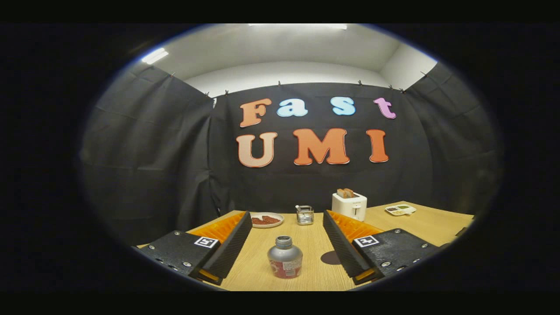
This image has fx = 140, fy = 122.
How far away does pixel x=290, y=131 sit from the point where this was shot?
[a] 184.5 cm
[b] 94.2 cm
[b] 94.2 cm
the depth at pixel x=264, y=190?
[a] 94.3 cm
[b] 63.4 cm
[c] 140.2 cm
[a] 94.3 cm
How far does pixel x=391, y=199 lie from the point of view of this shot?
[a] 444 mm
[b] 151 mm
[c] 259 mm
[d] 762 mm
[d] 762 mm
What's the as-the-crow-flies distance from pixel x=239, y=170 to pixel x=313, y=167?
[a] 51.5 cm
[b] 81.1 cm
[a] 51.5 cm
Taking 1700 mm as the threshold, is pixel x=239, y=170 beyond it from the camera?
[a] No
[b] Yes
[a] No
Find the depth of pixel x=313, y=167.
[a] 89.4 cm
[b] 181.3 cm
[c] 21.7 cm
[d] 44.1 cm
[a] 89.4 cm
